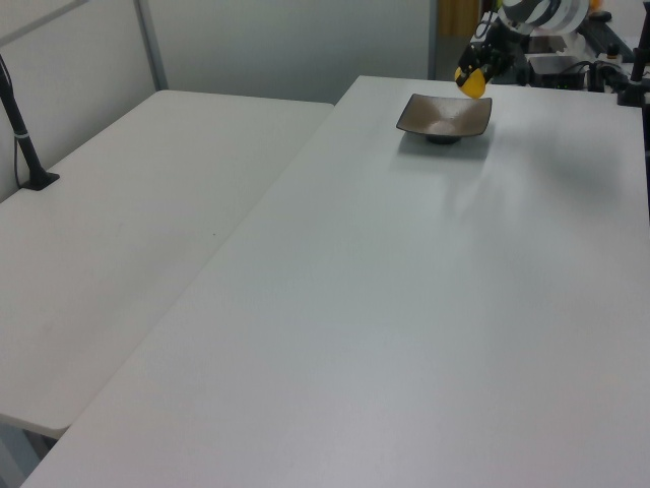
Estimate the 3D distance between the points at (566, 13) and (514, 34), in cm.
17.2
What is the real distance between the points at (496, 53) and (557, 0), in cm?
23.8
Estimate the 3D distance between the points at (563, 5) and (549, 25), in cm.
4.5
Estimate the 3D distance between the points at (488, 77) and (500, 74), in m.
0.029
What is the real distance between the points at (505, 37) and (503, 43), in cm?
1.4
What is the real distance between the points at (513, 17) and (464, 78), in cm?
25.2
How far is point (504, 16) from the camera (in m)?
1.331
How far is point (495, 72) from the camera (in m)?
1.462
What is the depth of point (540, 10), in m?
1.179
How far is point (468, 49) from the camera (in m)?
1.392
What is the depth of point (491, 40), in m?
1.375
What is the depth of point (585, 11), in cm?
121.4
